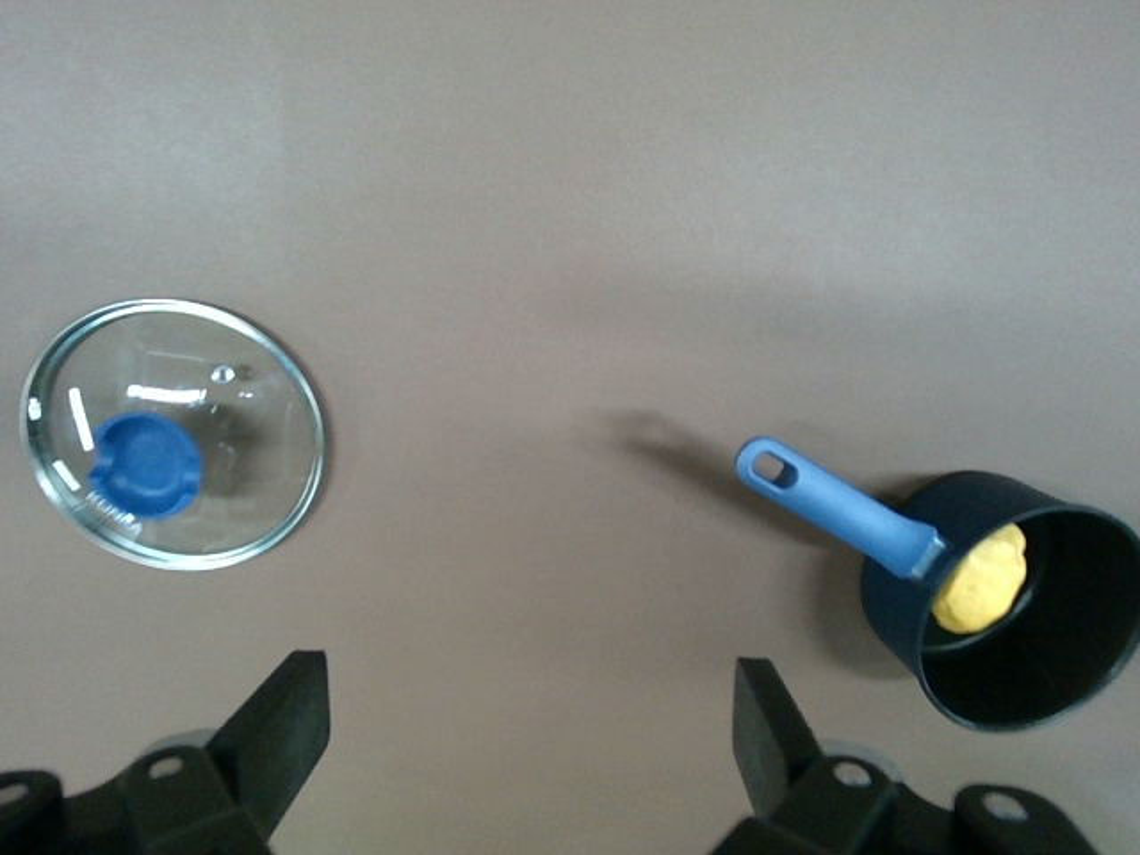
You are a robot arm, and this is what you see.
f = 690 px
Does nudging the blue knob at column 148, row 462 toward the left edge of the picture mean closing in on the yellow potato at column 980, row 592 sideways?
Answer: No
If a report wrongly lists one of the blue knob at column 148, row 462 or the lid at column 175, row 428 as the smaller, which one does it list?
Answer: The lid
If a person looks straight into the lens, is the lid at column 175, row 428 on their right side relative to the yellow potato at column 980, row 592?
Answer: Yes
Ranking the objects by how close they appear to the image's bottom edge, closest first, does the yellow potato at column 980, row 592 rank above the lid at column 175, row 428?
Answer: Yes
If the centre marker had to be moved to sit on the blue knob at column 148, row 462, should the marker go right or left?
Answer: Left
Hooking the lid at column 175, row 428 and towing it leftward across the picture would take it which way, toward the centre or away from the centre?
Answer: Away from the centre
